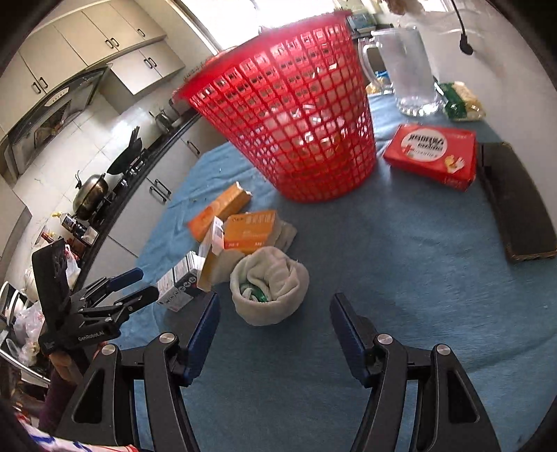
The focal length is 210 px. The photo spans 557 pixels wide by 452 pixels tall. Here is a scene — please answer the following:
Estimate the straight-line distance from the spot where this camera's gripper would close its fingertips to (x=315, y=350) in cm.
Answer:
6.3

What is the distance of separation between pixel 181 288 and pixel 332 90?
25.9cm

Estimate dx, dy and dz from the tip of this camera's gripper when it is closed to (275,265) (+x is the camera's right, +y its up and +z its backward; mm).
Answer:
(0, 17, -33)

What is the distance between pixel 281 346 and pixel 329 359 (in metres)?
0.044

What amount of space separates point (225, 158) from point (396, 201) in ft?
1.342

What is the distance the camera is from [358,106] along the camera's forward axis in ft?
0.506

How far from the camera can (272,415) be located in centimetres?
12.9

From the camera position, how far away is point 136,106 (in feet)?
4.318

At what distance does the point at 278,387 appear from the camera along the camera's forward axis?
144mm

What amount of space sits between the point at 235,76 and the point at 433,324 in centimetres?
22.5

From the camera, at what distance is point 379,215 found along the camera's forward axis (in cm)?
19.0

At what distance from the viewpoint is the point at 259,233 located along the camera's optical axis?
200 millimetres

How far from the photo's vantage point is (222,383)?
0.166m

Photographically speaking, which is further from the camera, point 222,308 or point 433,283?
point 222,308

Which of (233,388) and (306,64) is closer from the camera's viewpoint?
(306,64)

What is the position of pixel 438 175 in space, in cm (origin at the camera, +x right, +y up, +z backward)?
(16.1, 6.4, -15.9)

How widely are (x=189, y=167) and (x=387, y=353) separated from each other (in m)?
1.430

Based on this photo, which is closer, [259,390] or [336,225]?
[259,390]

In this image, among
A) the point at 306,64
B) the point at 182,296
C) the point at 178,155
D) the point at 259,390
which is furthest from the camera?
the point at 178,155

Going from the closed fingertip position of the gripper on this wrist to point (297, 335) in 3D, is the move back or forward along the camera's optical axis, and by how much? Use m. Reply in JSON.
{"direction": "forward", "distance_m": 0.036}

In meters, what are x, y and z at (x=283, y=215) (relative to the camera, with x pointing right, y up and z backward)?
(0.010, 0.029, -0.258)

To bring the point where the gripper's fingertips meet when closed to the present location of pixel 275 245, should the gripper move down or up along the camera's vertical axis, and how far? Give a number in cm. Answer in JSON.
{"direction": "up", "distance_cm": 3.1}

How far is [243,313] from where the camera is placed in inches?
5.98

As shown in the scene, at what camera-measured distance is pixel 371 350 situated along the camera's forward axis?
0.069 metres

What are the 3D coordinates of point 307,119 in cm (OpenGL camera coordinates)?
(2.6, 9.6, -15.0)

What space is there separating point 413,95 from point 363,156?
19.0 centimetres

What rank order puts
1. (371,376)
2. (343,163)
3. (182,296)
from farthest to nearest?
(182,296), (343,163), (371,376)
